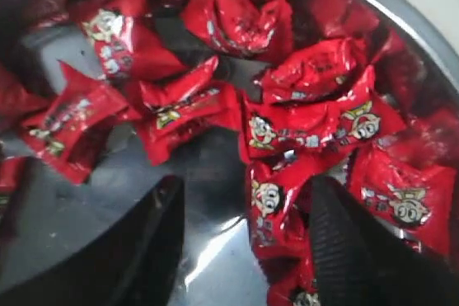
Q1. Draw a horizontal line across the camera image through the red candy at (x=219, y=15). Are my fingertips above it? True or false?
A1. False

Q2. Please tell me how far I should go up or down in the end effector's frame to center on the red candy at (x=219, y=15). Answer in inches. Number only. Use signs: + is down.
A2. -2.0

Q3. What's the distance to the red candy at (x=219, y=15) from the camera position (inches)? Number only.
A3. 5.2

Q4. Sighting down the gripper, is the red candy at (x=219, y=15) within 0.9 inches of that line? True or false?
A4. False

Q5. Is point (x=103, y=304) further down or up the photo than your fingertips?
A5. Down

